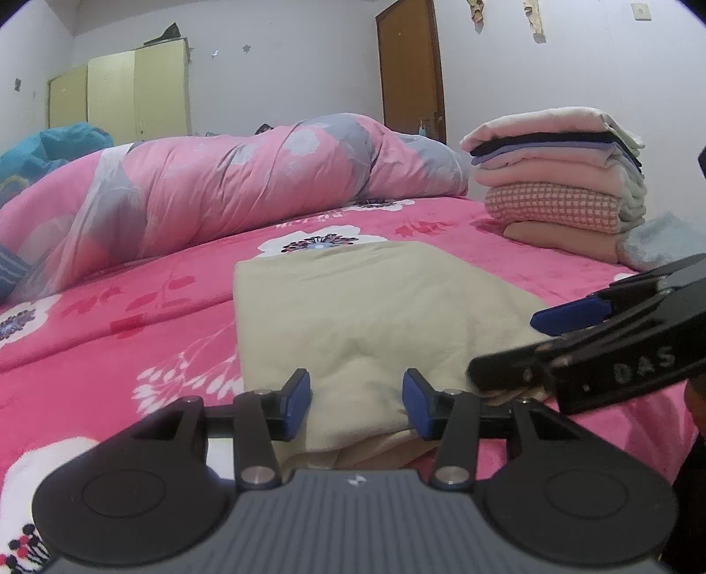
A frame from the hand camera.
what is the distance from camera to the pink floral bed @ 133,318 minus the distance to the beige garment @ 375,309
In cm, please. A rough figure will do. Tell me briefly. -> Roughly 13 cm farther from the camera.
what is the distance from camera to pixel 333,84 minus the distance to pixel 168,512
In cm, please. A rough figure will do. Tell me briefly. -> Roughly 231 cm farther from the camera.
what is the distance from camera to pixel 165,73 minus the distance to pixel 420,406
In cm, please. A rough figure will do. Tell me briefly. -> Roughly 144 cm farther from the camera.
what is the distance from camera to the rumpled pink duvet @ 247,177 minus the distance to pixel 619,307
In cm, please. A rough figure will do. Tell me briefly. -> Roughly 52 cm farther from the camera.
